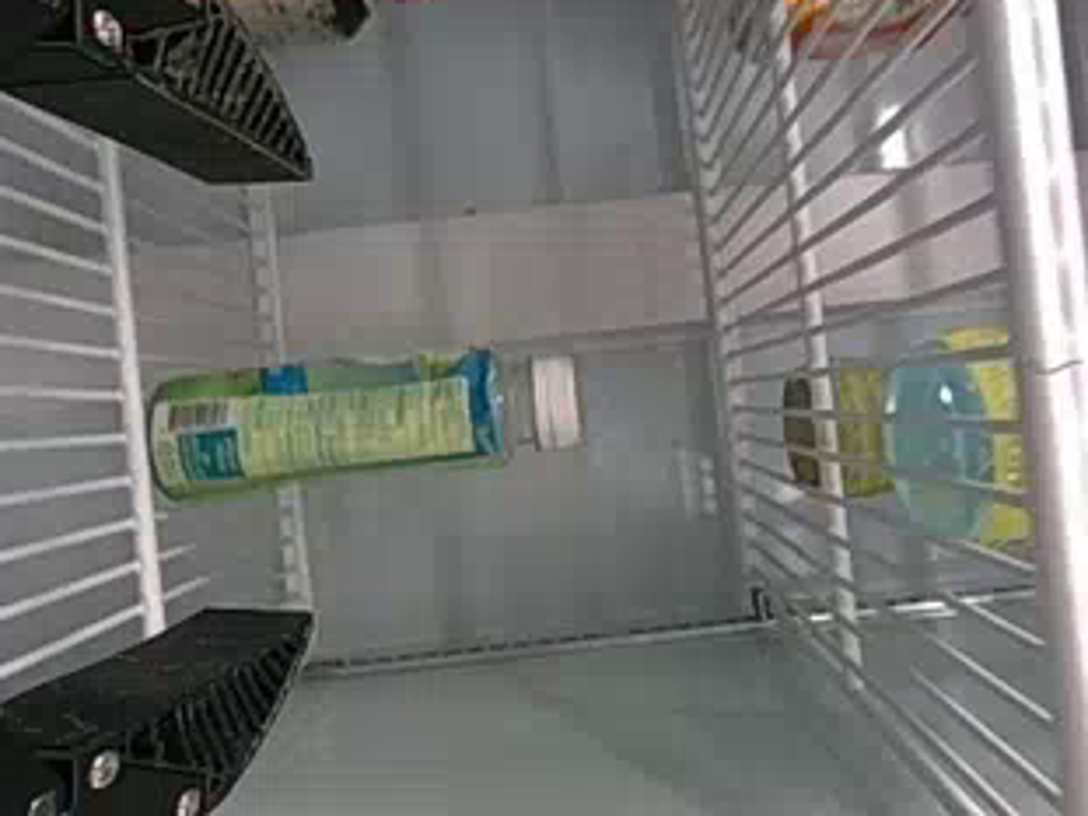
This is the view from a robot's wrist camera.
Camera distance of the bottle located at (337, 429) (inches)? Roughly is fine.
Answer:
12 inches.
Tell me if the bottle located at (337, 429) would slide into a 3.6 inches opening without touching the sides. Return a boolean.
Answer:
True
